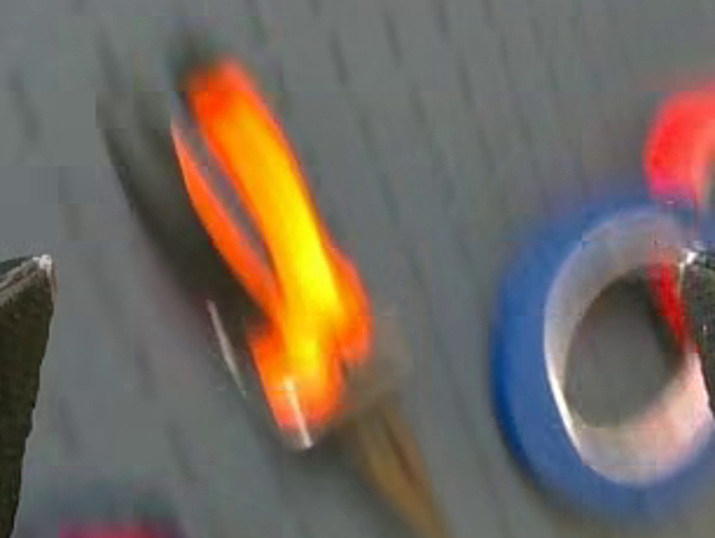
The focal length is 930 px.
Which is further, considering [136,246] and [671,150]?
[671,150]

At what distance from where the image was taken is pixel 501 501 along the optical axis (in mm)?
327

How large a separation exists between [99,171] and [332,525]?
0.12 meters

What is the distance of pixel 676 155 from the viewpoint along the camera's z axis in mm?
357

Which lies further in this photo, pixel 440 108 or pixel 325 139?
pixel 440 108

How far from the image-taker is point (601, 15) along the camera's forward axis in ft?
1.19

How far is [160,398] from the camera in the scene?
232mm

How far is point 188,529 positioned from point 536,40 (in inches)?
8.24

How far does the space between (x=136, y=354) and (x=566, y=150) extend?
191 millimetres

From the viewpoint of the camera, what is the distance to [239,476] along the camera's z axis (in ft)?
0.82

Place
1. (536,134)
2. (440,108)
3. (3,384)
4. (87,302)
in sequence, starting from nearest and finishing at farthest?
(3,384) → (87,302) → (440,108) → (536,134)

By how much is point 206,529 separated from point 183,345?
0.05 meters

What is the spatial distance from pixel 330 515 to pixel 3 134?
14.4cm

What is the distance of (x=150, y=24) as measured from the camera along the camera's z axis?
0.745ft

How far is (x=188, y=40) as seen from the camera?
0.770ft

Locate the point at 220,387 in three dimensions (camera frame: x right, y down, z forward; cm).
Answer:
(-3.7, 3.1, 24.4)

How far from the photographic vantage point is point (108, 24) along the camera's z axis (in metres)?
0.22

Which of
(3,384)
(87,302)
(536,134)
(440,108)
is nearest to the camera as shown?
(3,384)

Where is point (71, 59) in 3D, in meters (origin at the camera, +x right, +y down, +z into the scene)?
(-0.069, -0.051, 0.213)

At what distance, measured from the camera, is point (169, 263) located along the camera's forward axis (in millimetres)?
233

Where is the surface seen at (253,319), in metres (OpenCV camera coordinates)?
(-0.028, 0.013, 0.242)

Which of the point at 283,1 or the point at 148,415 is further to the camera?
the point at 283,1

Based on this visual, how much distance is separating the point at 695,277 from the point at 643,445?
0.798ft
